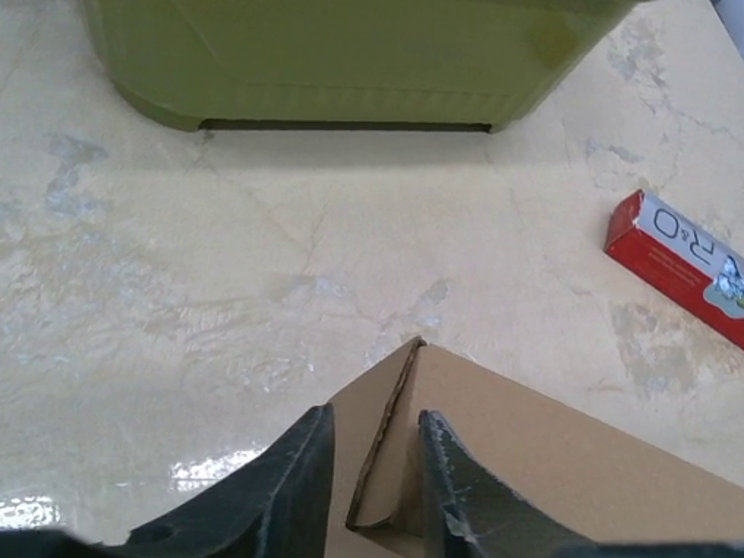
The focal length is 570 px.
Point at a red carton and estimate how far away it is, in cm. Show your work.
Location: (655, 242)
Edge pixels: (687, 308), (729, 248)
Size in pixels = √((729 − 687)² + (308 − 248)²) = 73 px
Real size ≈ 6.0 cm
Distance = focal length × real size / size in pixels = 570 × 6.0 / 73 = 46.8 cm
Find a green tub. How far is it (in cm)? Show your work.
Location: (444, 49)
Edge pixels: (97, 51), (588, 51)
Size in pixels = 588 − 97 = 491 px
Real size ≈ 31.4 cm
Distance = focal length × real size / size in pixels = 570 × 31.4 / 491 = 36.5 cm
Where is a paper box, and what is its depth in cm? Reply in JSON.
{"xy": [609, 485], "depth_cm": 17.1}
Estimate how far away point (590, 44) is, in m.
0.390
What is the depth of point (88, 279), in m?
0.319
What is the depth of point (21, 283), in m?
0.305
